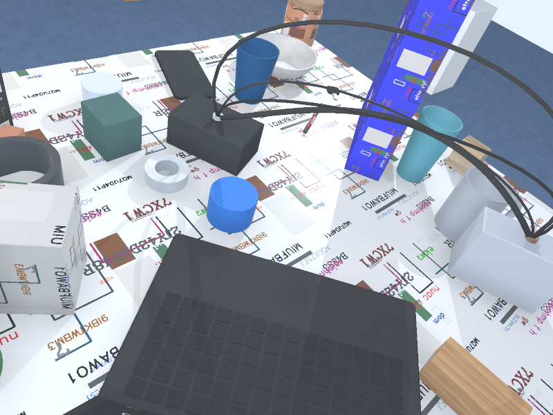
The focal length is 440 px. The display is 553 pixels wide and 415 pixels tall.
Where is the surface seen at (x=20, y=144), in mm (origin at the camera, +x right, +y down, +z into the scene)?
(-305, -75, 529)

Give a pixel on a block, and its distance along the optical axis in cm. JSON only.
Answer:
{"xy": [112, 126], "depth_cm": 56.5}

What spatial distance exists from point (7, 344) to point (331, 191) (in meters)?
0.44

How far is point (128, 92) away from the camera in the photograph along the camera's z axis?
2.359 ft

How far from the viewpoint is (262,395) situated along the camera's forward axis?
0.42 m

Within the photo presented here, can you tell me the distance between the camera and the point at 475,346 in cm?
53.0

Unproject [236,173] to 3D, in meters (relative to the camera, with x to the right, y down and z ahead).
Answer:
(-0.058, -0.048, 0.634)

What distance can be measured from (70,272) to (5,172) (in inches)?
8.75

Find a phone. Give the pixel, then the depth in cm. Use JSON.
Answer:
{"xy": [183, 74], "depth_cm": 77.7}

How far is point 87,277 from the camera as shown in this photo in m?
0.48

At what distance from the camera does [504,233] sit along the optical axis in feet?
1.78

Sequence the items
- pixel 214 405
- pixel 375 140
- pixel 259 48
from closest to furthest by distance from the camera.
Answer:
pixel 214 405, pixel 375 140, pixel 259 48

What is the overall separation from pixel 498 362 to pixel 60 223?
0.50 metres

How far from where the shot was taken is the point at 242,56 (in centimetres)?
71.2

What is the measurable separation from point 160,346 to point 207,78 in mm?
509

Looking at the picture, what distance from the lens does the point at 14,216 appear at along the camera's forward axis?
0.38m

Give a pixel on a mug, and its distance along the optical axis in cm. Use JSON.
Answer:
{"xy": [471, 203], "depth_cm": 60.4}

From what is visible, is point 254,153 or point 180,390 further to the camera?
point 254,153

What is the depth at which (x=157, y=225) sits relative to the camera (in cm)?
54.6

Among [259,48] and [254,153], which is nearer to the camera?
[254,153]
